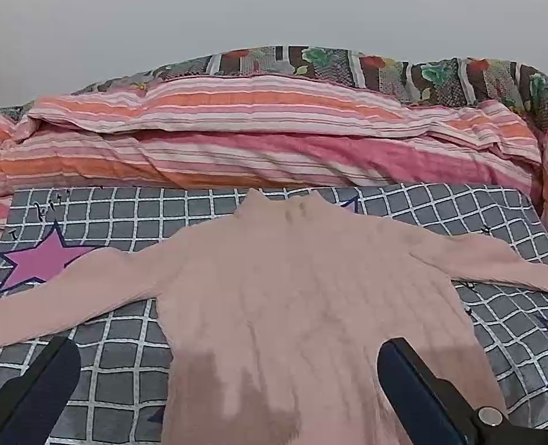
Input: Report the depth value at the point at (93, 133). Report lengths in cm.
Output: It's 59.3cm away.
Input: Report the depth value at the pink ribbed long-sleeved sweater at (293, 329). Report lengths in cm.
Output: It's 34.8cm away.
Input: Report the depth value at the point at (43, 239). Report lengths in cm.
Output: It's 50.1cm away.
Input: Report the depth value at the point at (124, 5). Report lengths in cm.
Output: It's 71.2cm away.
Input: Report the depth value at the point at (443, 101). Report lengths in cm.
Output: It's 70.5cm away.
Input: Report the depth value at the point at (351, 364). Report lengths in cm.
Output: It's 30.7cm away.
